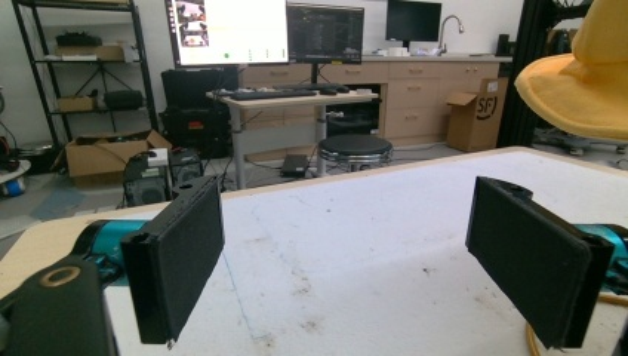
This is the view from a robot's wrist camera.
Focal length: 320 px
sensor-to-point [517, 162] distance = 0.62m
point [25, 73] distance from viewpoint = 2.43m
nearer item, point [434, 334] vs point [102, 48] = point [434, 334]
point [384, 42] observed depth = 3.28m
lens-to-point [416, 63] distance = 2.95m
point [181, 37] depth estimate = 1.54m
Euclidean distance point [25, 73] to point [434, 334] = 3.29m
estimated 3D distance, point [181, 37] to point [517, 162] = 1.53m
